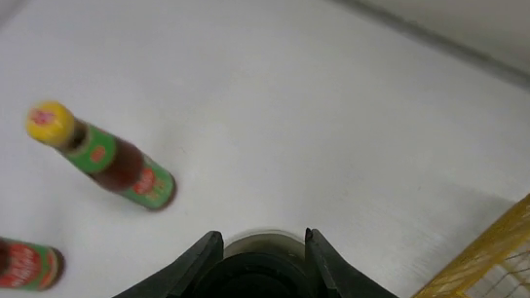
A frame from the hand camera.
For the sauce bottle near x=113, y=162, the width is four centimetres.
